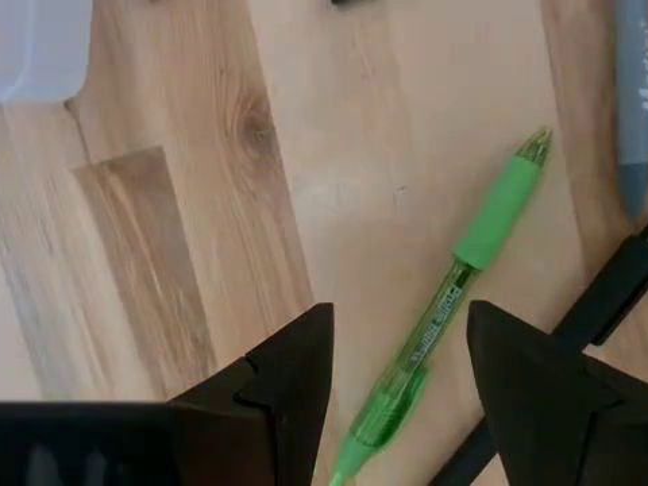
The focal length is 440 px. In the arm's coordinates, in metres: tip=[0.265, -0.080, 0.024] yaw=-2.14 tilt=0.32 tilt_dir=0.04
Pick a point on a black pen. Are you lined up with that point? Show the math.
Black pen: pixel (606, 293)
Spot straight below the gripper: (415, 294)
Offset right in the picture ≈ 0.056 m
Offset up in the picture ≈ 0.003 m
Picture right, in the arm's axes = (cos(yaw), sin(yaw)) = (cos(-2.14), sin(-2.14)) = (-0.539, -0.842)
Picture up, in the arm's axes = (-sin(yaw), cos(yaw)) = (0.842, -0.539)
Move = offset right × picture right + offset up × picture up = 0.056 × (-0.539, -0.842) + 0.003 × (0.842, -0.539) = (-0.028, -0.049) m
Goal = tip + move = (0.265, -0.080) + (-0.028, -0.049) = (0.237, -0.129) m
Length of the move = √((-0.028)² + (-0.049)²) = 0.056 m
Lined up (within 0.02 m)? 0.056 ≥ 0.02, so no
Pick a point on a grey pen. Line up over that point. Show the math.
Grey pen: pixel (636, 110)
Spot straight below the gripper: (415, 294)
Offset right in the picture ≈ 0.063 m
Offset up in the picture ≈ 0.056 m
Picture right, in the arm's axes = (cos(yaw), sin(yaw)) = (cos(-2.14), sin(-2.14)) = (-0.539, -0.842)
Picture up, in the arm's axes = (-sin(yaw), cos(yaw)) = (0.842, -0.539)
Move = offset right × picture right + offset up × picture up = 0.063 × (-0.539, -0.842) + 0.056 × (0.842, -0.539) = (0.013, -0.083) m
Goal = tip + move = (0.265, -0.080) + (0.013, -0.083) = (0.278, -0.163) m
Length of the move = √(0.013² + (-0.083)²) = 0.084 m
Lined up before the move (within 0.02 m)? 0.084 ≥ 0.02, so no
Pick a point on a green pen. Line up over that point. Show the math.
Green pen: pixel (447, 304)
Spot straight below the gripper: (415, 294)
Offset right in the picture ≈ 0.011 m
Offset up in the picture ≈ -0.002 m
Picture right, in the arm's axes = (cos(yaw), sin(yaw)) = (cos(-2.14), sin(-2.14)) = (-0.539, -0.842)
Picture up, in the arm's axes = (-sin(yaw), cos(yaw)) = (0.842, -0.539)
Move = offset right × picture right + offset up × picture up = 0.011 × (-0.539, -0.842) + (-0.002) × (0.842, -0.539) = (-0.008, -0.008) m
Goal = tip + move = (0.265, -0.080) + (-0.008, -0.008) = (0.257, -0.088) m
Length of the move = √((-0.008)² + (-0.008)²) = 0.011 m
Lined up before the move (within 0.02 m)? 0.011 < 0.02, so yes
